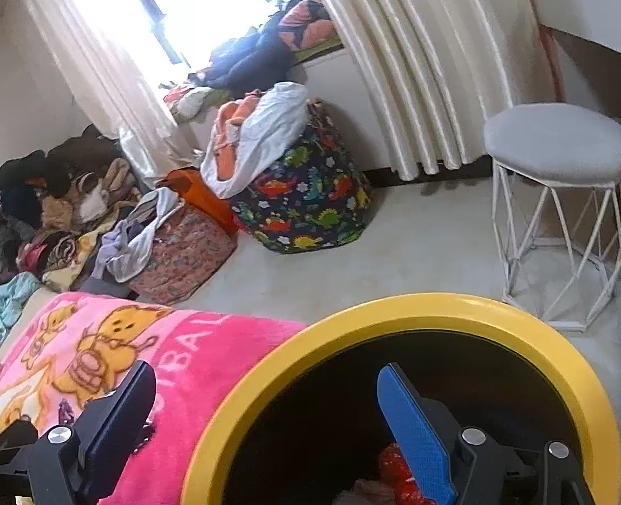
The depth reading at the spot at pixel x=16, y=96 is 1.62 m.
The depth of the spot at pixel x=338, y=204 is 1.18 m.
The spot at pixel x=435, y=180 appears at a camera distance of 1.33 m.
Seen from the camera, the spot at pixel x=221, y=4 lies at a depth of 1.71 m.
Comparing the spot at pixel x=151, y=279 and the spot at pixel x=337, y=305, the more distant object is the spot at pixel x=151, y=279.
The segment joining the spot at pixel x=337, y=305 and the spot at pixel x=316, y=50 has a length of 0.97 m.
